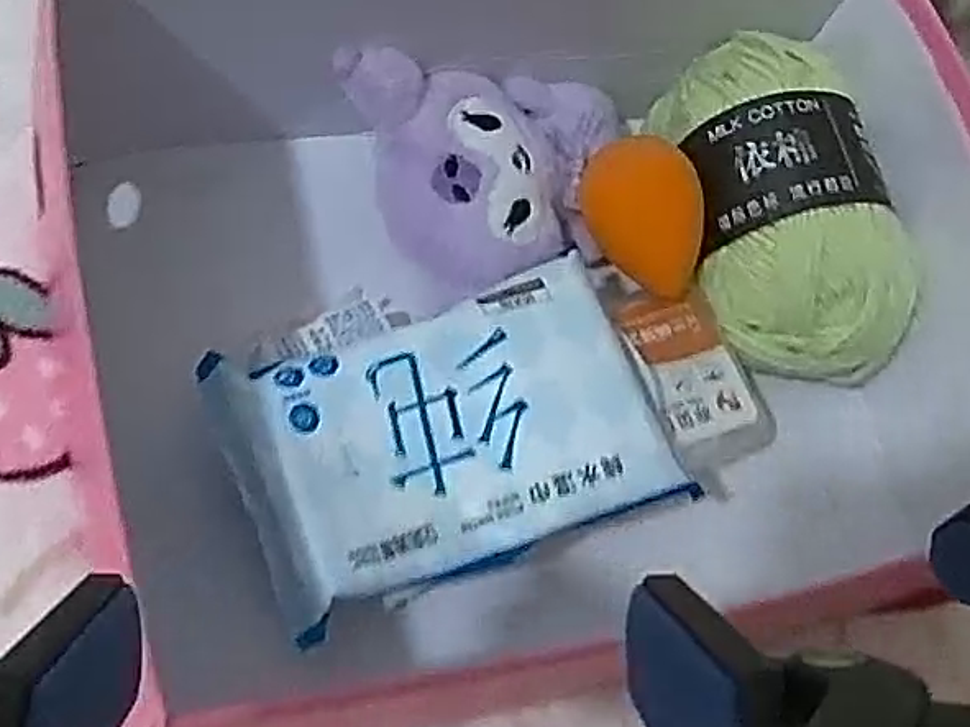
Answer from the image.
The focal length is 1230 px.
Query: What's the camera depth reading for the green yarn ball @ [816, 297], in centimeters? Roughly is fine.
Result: ~37 centimeters
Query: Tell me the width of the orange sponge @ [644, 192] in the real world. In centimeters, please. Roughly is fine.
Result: ~4 centimeters
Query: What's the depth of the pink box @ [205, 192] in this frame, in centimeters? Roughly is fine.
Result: ~40 centimeters
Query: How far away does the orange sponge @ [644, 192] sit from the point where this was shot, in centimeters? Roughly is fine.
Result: ~37 centimeters
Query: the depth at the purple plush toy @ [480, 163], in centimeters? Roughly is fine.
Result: ~38 centimeters
